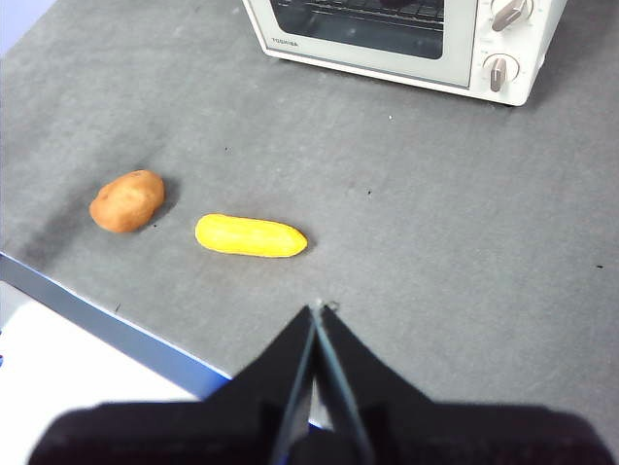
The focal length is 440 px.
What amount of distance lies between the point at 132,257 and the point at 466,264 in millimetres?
401

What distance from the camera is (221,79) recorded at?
671 millimetres

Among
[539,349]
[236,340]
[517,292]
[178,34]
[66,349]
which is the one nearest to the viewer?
[539,349]

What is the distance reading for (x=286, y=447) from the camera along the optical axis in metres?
0.08

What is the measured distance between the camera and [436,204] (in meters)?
0.50

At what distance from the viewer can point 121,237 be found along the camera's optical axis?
57.7cm

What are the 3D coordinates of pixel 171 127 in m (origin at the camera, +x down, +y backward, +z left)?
(-0.153, -0.646, 0.202)

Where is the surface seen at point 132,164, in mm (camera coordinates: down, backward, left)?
(-96, -630, 251)

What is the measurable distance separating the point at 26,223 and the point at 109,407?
0.68m

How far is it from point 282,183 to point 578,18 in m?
0.45

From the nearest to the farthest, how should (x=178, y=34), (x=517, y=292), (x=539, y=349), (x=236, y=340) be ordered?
(x=539, y=349), (x=517, y=292), (x=236, y=340), (x=178, y=34)

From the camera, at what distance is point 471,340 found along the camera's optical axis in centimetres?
42.5

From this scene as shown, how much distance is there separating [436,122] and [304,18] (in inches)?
8.40

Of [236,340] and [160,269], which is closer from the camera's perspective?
[236,340]

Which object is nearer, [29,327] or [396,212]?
[396,212]

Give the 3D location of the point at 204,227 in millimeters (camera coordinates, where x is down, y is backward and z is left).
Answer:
(-6, -505, 120)

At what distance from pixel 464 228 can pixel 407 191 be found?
0.08 meters

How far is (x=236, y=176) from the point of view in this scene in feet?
1.91

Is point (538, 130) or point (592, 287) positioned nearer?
point (592, 287)

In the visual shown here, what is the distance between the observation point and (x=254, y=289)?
1.647ft

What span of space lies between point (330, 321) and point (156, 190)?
48.4cm

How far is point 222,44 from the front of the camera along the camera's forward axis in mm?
707

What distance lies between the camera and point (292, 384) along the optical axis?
0.278 ft
